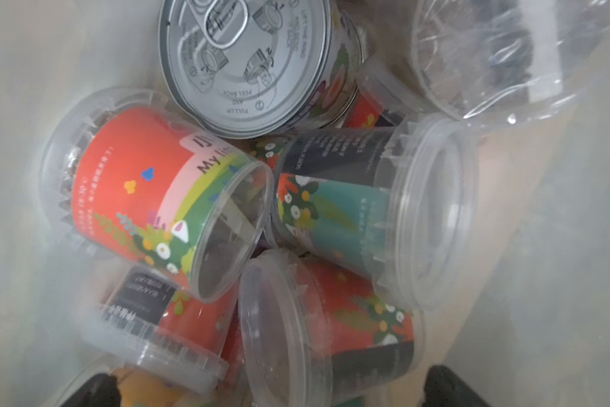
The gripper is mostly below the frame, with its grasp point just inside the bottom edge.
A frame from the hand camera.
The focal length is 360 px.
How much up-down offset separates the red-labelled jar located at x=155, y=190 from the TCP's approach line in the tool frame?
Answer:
1.1 inches up
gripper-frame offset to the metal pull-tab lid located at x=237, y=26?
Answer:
0.6 inches to the left; 3.1 inches up; 3.8 inches forward
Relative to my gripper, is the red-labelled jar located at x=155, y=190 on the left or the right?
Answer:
Left
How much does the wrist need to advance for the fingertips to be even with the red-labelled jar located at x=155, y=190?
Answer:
2.2 inches
